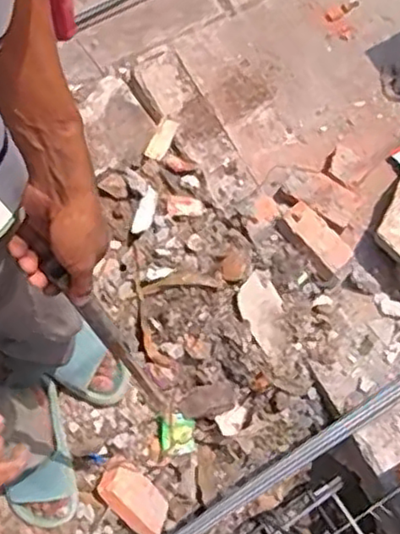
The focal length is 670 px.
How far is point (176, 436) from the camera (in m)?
1.333
